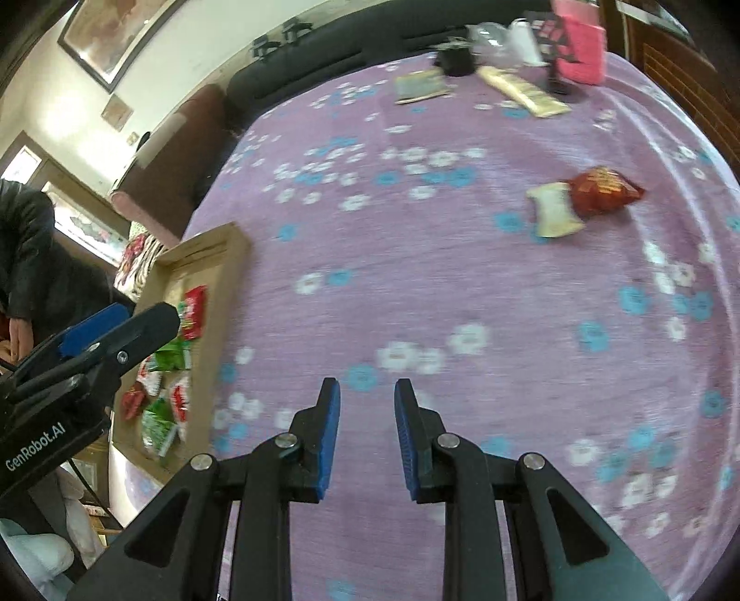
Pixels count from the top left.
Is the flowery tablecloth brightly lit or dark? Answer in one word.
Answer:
Bright
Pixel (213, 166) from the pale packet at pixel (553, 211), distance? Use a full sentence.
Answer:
The segment joining pixel (213, 166) and the pale packet at pixel (553, 211) has a length of 1508 millimeters.
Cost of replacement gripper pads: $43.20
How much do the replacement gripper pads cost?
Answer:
$43.20
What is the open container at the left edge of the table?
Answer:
A cardboard box
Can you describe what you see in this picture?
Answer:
A black and blue gripper is held over a purple floral tablecloth with a few packets on it, a cardboard box of small packets at the left, and a dark sofa in the background.
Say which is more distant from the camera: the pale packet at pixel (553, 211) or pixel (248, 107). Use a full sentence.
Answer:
Between the pale packet at pixel (553, 211) and pixel (248, 107), the more distant from the lens is pixel (248, 107).
